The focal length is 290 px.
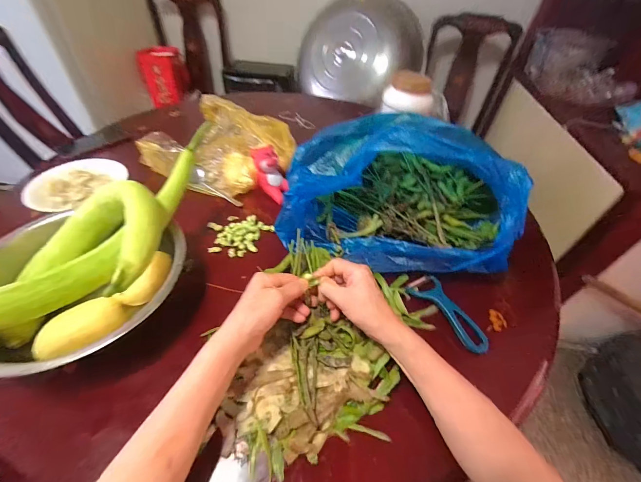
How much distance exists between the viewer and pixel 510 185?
1.418 ft

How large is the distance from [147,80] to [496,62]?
67.77 inches

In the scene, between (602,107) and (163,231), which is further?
(602,107)

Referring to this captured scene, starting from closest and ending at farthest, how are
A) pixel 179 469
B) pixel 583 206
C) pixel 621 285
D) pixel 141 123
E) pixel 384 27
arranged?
pixel 179 469
pixel 141 123
pixel 621 285
pixel 583 206
pixel 384 27

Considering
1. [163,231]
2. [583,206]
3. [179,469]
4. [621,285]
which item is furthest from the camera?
[583,206]

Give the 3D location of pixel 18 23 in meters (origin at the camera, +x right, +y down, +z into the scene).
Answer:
(-1.454, -1.044, 1.395)

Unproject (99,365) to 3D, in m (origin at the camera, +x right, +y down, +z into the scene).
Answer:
(-0.295, 0.165, 0.387)

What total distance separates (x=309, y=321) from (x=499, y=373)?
0.371 m

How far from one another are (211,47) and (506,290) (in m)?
1.904

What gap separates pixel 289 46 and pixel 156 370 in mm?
1811

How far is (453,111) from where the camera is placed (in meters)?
1.630

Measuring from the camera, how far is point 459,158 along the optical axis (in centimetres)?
43.1

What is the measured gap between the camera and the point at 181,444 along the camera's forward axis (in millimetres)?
272

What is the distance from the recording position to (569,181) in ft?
3.840

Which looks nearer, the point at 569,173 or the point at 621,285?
the point at 621,285

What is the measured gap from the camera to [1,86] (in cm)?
79.5

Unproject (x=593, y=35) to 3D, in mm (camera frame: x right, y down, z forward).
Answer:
(1066, -798, 1129)

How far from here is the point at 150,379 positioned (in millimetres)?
388

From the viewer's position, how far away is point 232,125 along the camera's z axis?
2.362ft

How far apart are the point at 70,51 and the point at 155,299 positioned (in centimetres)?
148.8

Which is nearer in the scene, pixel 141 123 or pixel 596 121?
pixel 141 123

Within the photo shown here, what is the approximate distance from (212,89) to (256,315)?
191.9cm

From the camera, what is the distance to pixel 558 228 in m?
1.313
